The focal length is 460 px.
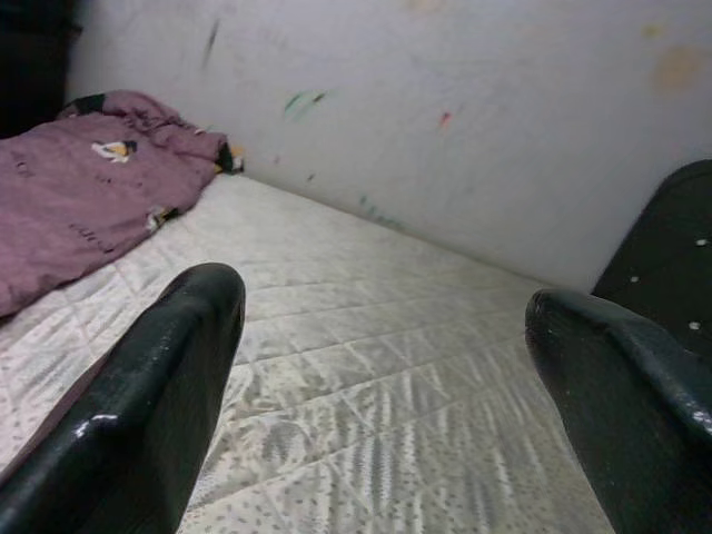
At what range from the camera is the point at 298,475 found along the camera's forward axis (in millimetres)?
541

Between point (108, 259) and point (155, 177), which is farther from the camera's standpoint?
point (155, 177)

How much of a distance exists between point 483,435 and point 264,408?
356 millimetres

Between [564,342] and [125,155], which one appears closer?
[564,342]

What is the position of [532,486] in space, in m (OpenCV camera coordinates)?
(0.255, 0.325, 0.663)

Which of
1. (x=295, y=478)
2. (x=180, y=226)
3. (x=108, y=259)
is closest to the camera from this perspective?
(x=295, y=478)

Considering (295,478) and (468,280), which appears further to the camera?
(468,280)

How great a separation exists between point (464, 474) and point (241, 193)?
37.77 inches

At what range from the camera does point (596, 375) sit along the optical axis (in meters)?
0.075

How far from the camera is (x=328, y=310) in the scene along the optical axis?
2.938 feet

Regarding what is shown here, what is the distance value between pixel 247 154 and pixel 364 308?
0.745 meters

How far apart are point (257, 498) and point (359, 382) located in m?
0.272

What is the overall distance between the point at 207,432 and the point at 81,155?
1180 mm

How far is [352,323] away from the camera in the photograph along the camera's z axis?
2.899 ft

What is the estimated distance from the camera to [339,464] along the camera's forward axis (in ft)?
1.892

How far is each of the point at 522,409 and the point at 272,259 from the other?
593 mm

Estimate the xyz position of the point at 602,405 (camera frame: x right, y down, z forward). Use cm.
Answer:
(4.0, 2.3, 7.3)

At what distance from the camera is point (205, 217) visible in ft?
3.512

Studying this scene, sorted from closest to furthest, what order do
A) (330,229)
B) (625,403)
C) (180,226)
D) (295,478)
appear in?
(625,403), (295,478), (180,226), (330,229)

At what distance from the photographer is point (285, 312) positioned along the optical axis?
83.8 cm

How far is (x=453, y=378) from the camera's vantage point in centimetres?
83.9

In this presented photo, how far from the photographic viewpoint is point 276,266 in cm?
98.2

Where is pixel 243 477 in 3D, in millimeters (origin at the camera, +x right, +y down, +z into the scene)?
(-133, 241, 513)
